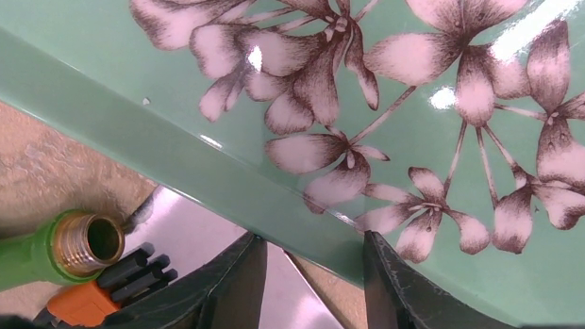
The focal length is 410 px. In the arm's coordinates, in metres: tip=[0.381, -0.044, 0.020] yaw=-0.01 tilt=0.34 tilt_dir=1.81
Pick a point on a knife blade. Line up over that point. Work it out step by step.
Knife blade: pixel (189, 233)
Where the gripper would land: (313, 239)
Error right in the image ≈ -0.051 m
Error up in the image ≈ -0.008 m
Image right, in the arm's axes = (cos(yaw), sin(yaw)) = (cos(-0.01), sin(-0.01)) = (1.000, -0.010)
Image up, in the arm's axes = (-sin(yaw), cos(yaw)) = (0.010, 1.000)
Move = error right × image right + error up × image up = -0.051 × (1.000, -0.010) + (-0.008) × (0.010, 1.000) = (-0.051, -0.007) m
Target = tip + move = (0.381, -0.044) + (-0.051, -0.007) = (0.330, -0.051) m
Length of the move = √((-0.051)² + (-0.007)²) = 0.051 m
Already lined up (within 0.02 m)? 0.051 ≥ 0.02, so no
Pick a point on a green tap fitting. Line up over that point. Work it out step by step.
Green tap fitting: pixel (60, 254)
Where the gripper would land: (313, 239)
Error right in the image ≈ -0.085 m
Error up in the image ≈ 0.001 m
Image right, in the arm's axes = (cos(yaw), sin(yaw)) = (cos(-0.01), sin(-0.01)) = (1.000, -0.010)
Image up, in the arm's axes = (-sin(yaw), cos(yaw)) = (0.010, 1.000)
Move = error right × image right + error up × image up = -0.085 × (1.000, -0.010) + 0.001 × (0.010, 1.000) = (-0.085, 0.002) m
Target = tip + move = (0.381, -0.044) + (-0.085, 0.002) = (0.296, -0.042) m
Length of the move = √((-0.085)² + 0.002²) = 0.085 m
Already lined up (within 0.02 m)? 0.085 ≥ 0.02, so no
